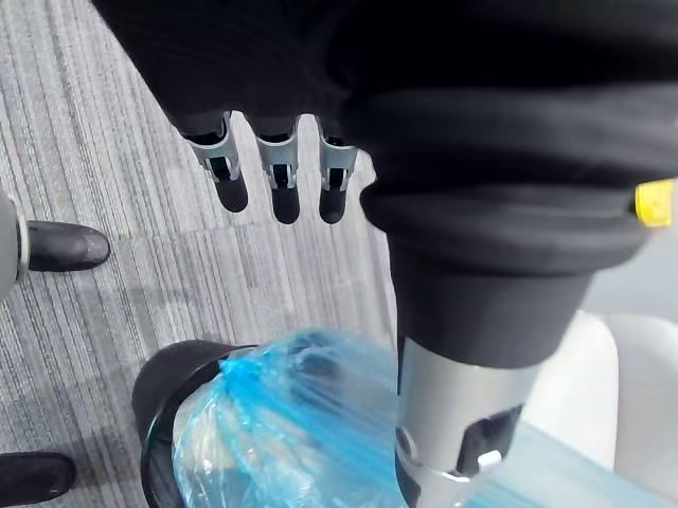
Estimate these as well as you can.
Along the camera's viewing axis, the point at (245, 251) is 59.8 centimetres out.
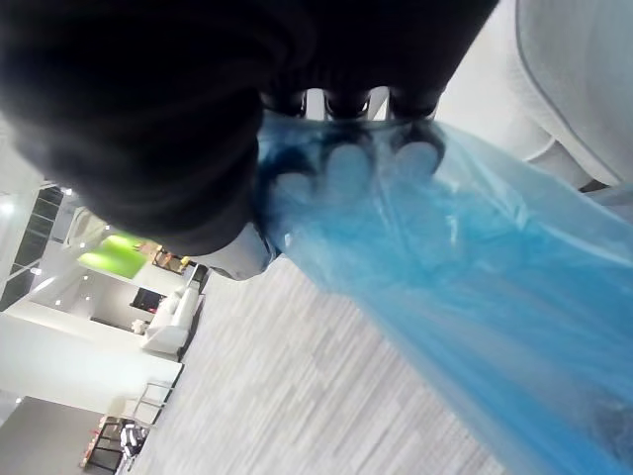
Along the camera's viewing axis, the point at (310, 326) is 160.1 centimetres out.
